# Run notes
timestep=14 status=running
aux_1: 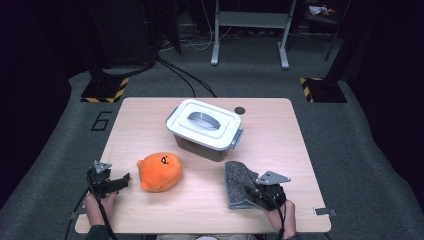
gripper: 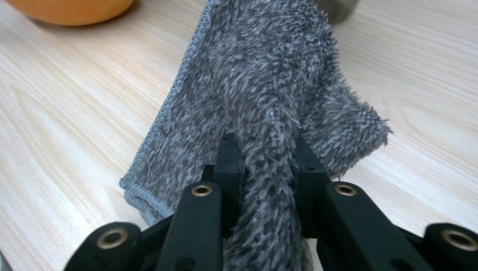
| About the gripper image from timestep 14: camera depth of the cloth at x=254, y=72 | 10 cm |
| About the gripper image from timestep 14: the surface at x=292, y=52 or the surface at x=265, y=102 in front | the surface at x=265, y=102 |
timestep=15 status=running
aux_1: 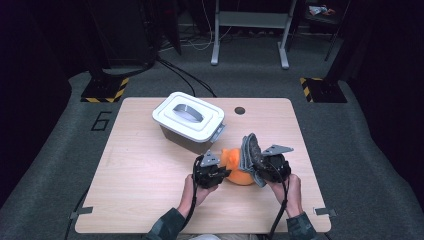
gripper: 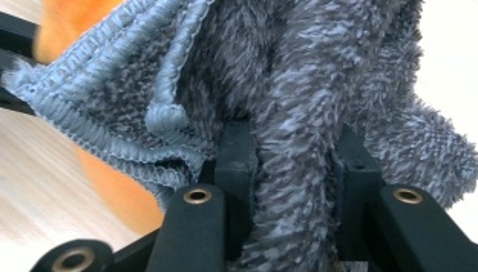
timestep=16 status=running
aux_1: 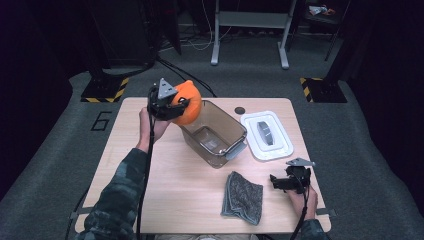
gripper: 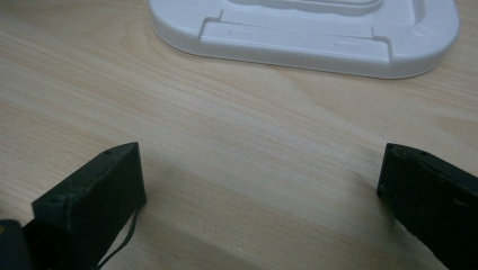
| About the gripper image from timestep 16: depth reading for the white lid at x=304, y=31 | 12 cm |
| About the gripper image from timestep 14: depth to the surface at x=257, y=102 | 9 cm |
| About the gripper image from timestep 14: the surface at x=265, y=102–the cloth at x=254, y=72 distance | 2 cm |
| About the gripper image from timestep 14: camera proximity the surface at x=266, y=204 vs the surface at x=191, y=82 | the surface at x=266, y=204 |
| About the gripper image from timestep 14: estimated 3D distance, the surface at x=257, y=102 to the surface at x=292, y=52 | 4 cm |
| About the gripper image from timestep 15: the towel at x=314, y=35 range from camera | 9 cm |
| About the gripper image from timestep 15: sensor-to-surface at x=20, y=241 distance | 19 cm |
